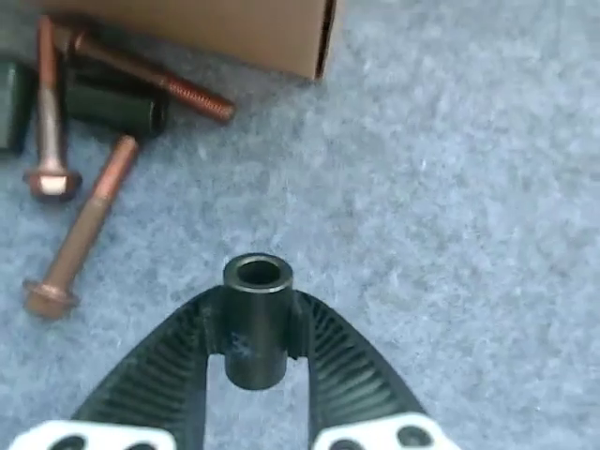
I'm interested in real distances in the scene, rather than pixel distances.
Going straight from the point at 244,178 to the point at 236,433 covers 100mm.
The camera's distance to the point at 244,178 comes out to 174mm.
Seen from the camera, the point at 236,433 lies at a depth of 164mm.
As far as I can tell, the point at 539,340 is 165mm from the camera.
As far as I can tell, the point at 502,214 is 166mm from the camera.
The segment joining the point at 175,147 and the point at 502,214 has a length of 135mm.
From the lens, the point at 110,25 is about 178mm away.
The point at 292,103 has a depth from the camera of 173mm.
